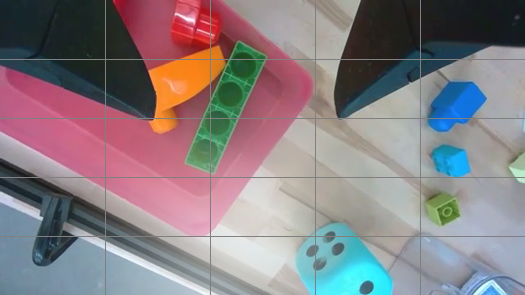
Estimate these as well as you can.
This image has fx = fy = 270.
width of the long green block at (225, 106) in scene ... 1.2 inches
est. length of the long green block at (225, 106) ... 5.0 inches
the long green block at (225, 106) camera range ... 10.1 inches
